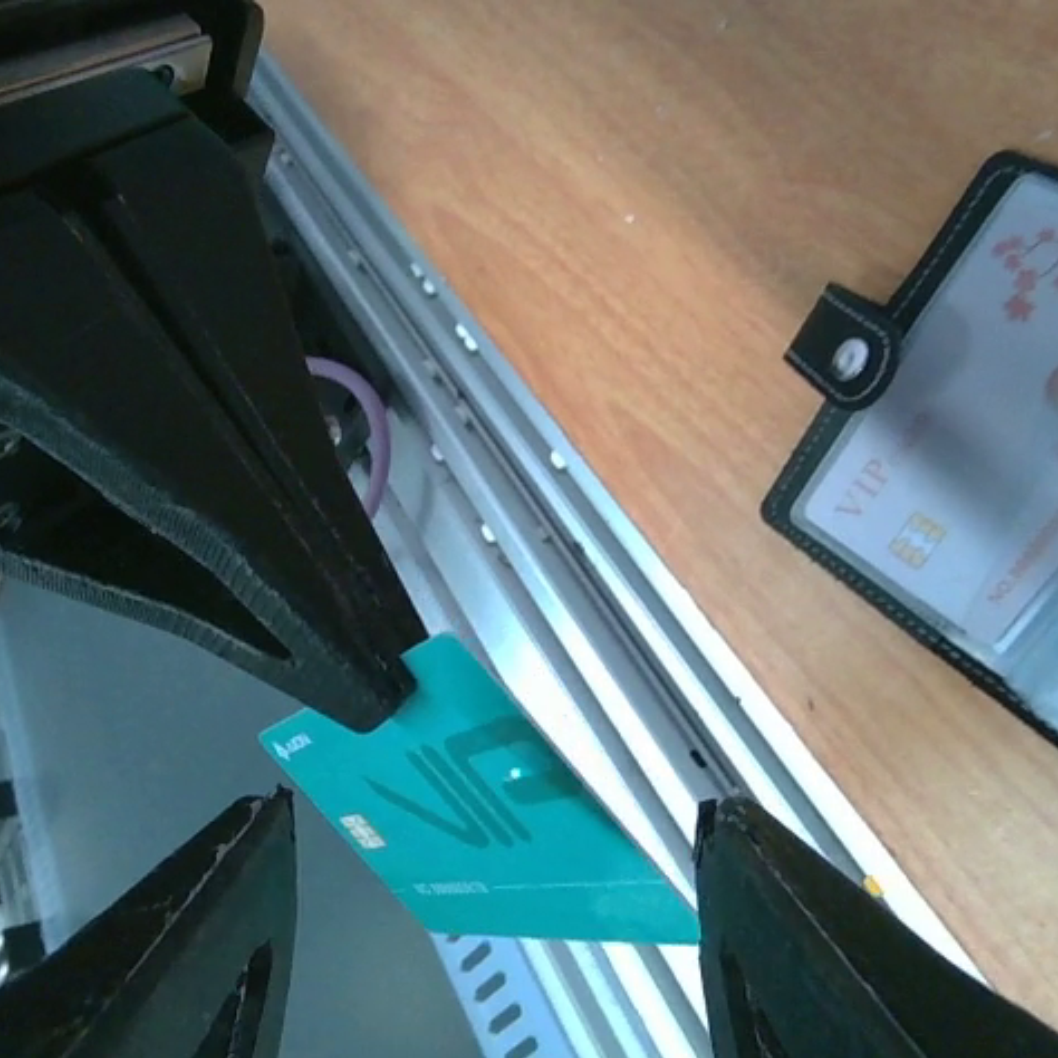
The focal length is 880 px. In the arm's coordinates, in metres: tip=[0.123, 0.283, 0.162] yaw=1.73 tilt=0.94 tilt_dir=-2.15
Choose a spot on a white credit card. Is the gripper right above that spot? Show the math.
White credit card: pixel (1054, 367)
Where the gripper would land: (630, 810)
Error right in the picture: about 0.026 m
Error up in the picture: about 0.080 m
Picture right, in the arm's axes = (cos(yaw), sin(yaw)) = (cos(1.73), sin(1.73)) = (-0.159, 0.987)
Picture up, in the arm's axes = (-sin(yaw), cos(yaw)) = (-0.987, -0.159)
Move = error right * picture right + error up * picture up = 0.026 * (-0.159, 0.987) + 0.080 * (-0.987, -0.159) = (-0.083, 0.013) m
Target = tip + move = (0.123, 0.283) + (-0.083, 0.013) = (0.040, 0.296) m
Distance to move = sqrt((-0.083)^2 + 0.013^2) = 0.084 m
Lined up (within 0.02 m)? 0.084 >= 0.02, so no
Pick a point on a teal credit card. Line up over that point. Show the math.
Teal credit card: pixel (454, 797)
Where the gripper would land: (630, 810)
Error right in the picture: about -0.032 m
Error up in the picture: about -0.002 m
Picture right, in the arm's axes = (cos(yaw), sin(yaw)) = (cos(1.73), sin(1.73)) = (-0.159, 0.987)
Picture up, in the arm's axes = (-sin(yaw), cos(yaw)) = (-0.987, -0.159)
Move = error right * picture right + error up * picture up = -0.032 * (-0.159, 0.987) + (-0.002) * (-0.987, -0.159) = (0.007, -0.031) m
Target = tip + move = (0.123, 0.283) + (0.007, -0.031) = (0.130, 0.252) m
Distance to move = sqrt(0.007^2 + (-0.031)^2) = 0.032 m
Lined up already (within 0.02 m)? 0.032 >= 0.02, so no
